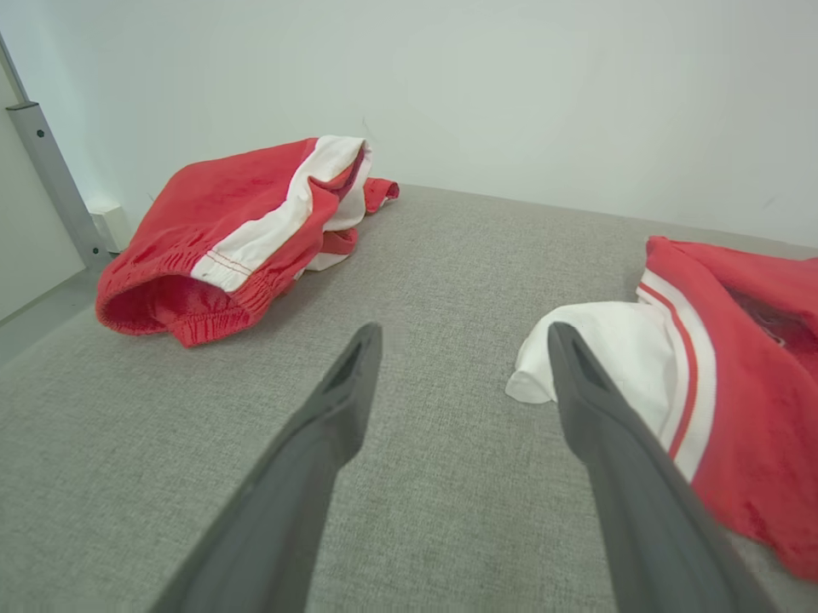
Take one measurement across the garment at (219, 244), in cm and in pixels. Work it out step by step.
Physical size: about 20.2 cm
Opposite edges: (107, 326), (364, 140)
Size in pixels = sqrt((364 - 107)^2 + (326 - 140)^2) = 317 px
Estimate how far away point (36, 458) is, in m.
0.193
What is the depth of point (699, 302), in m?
0.217
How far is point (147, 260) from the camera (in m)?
0.235
